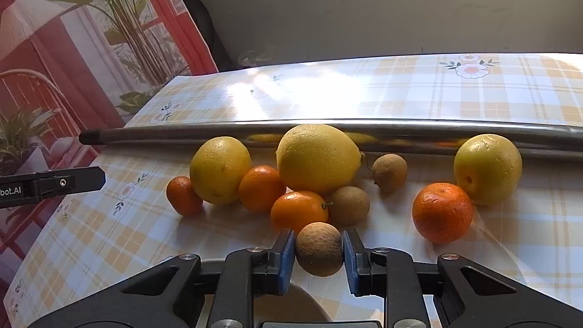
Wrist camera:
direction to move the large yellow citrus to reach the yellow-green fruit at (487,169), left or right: right
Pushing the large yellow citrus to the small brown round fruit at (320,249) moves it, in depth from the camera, closer
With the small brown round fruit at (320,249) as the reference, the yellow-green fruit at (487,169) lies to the right in the picture.
